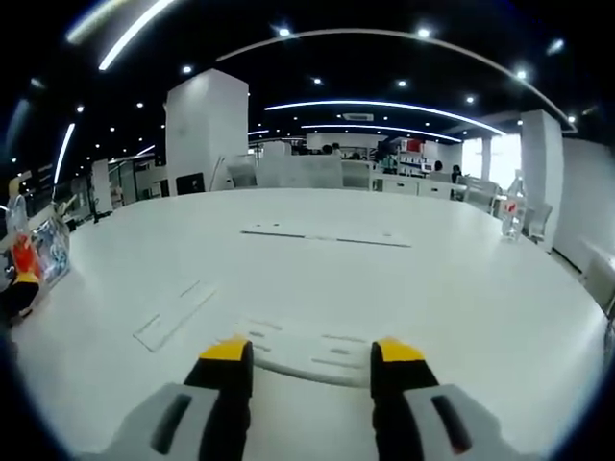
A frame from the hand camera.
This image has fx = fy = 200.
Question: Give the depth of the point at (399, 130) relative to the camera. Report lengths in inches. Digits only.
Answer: 187.9

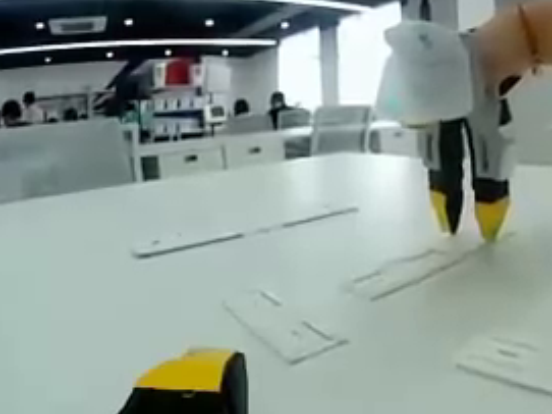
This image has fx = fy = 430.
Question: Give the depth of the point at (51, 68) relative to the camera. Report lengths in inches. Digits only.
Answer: 225.0

